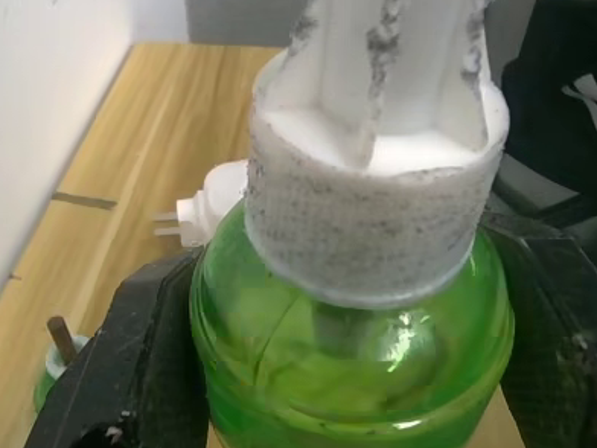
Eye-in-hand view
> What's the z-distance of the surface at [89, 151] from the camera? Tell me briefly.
That's 0.413 metres.
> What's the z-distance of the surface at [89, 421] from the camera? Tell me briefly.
That's 0.061 metres.
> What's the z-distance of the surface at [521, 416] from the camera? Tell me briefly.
That's 0.076 metres.
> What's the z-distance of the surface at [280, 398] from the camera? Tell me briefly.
That's 0.070 metres.
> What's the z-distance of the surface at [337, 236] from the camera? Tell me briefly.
That's 0.061 metres.
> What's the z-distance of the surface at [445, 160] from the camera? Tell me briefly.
That's 0.059 metres.
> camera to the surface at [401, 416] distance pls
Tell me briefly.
I'd say 0.069 metres.
